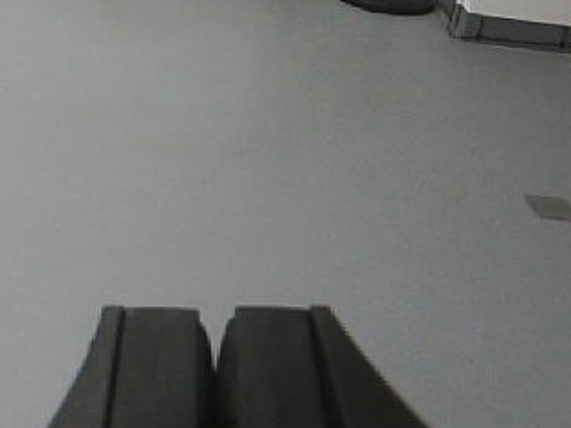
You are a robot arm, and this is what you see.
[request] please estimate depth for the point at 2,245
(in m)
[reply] 1.8 m
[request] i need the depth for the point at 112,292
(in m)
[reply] 1.7 m
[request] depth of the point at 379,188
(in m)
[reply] 2.2 m
